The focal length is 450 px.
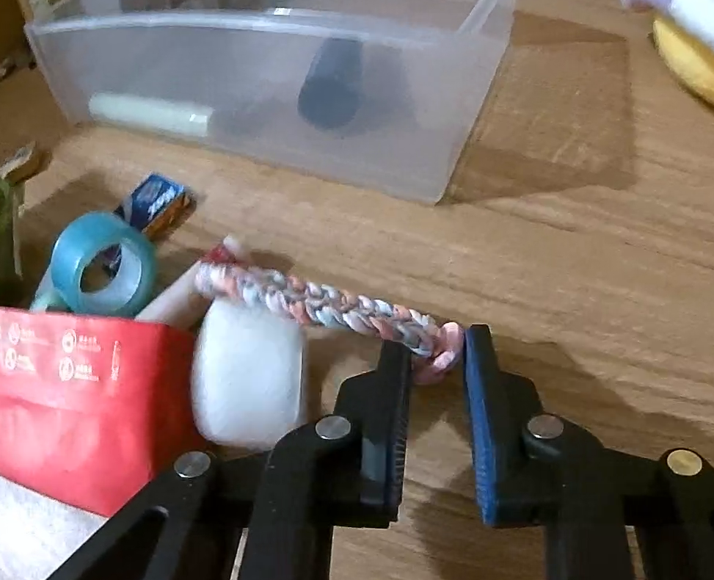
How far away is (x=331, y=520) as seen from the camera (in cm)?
7.2

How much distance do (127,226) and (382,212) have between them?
0.098m

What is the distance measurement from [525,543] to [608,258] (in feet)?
0.352

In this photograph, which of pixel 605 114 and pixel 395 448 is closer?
pixel 395 448

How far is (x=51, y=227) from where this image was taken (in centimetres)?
19.6

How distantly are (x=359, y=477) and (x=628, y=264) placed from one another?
13.1cm

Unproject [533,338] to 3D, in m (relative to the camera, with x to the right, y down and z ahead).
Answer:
(0.056, 0.017, 0.139)

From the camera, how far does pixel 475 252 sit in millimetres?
160

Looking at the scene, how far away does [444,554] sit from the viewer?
0.107m

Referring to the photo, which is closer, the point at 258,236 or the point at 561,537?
the point at 561,537

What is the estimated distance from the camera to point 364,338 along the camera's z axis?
5.78 inches

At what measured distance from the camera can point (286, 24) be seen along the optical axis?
12.5 cm

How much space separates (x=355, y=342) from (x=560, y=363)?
66 millimetres

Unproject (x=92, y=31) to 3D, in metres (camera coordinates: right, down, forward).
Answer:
(-0.135, -0.115, 0.165)

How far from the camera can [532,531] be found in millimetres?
106

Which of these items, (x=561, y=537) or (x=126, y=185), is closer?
(x=561, y=537)

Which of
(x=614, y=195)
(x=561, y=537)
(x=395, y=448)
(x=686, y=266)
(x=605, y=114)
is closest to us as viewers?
(x=561, y=537)

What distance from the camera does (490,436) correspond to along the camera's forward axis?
78 mm

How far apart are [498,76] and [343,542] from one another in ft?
0.763

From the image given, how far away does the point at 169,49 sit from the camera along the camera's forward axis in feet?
0.519

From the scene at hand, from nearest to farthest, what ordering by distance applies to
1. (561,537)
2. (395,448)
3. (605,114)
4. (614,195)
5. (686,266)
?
(561,537) < (395,448) < (686,266) < (614,195) < (605,114)

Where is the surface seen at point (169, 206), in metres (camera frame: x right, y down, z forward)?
(-0.082, -0.033, 0.182)

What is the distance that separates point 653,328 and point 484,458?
9.9cm
